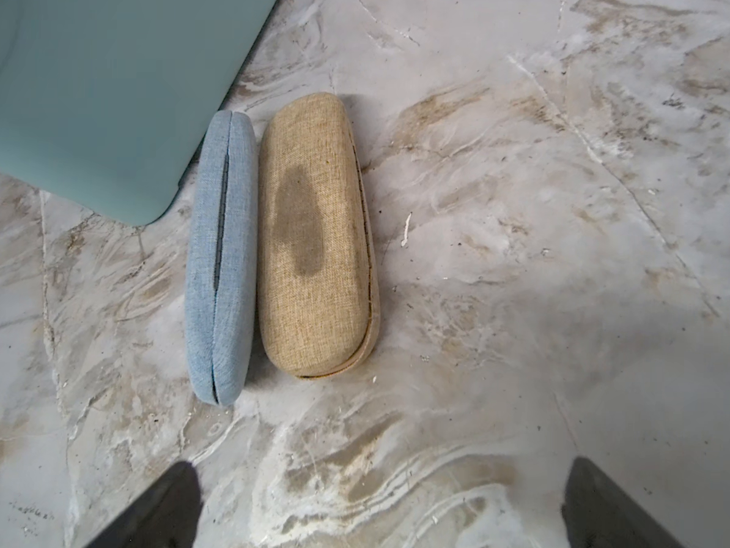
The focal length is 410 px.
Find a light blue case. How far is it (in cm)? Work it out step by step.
Location: (221, 251)
Edge pixels: (214, 404), (230, 112)
Size in pixels = √((230 − 214)² + (404 − 112)²) = 292 px
Real size ≈ 14.5 cm
Depth = focal length × real size ÷ size in pixels = 410 × 14.5 ÷ 292 = 20.4 cm
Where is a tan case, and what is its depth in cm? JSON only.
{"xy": [315, 274], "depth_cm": 20.4}
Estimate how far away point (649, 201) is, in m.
0.190
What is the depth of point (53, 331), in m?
0.309
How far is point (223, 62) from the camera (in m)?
0.314
